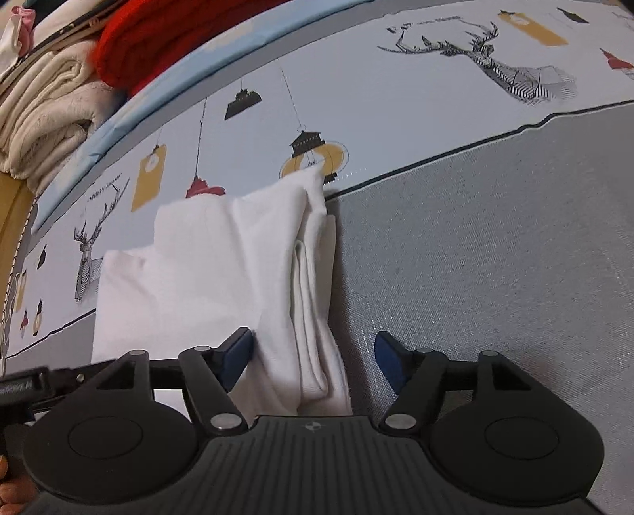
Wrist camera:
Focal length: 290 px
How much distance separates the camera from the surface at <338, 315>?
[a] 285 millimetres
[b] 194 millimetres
b
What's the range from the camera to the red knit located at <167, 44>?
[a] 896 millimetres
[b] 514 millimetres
b
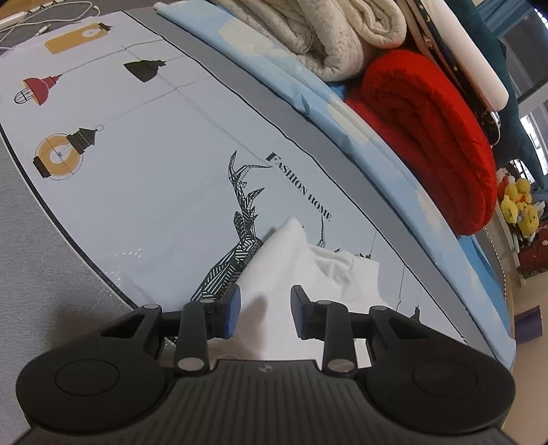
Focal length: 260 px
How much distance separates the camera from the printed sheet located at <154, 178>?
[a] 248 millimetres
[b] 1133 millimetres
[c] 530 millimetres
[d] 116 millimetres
a
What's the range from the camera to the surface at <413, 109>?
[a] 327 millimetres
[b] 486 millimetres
b
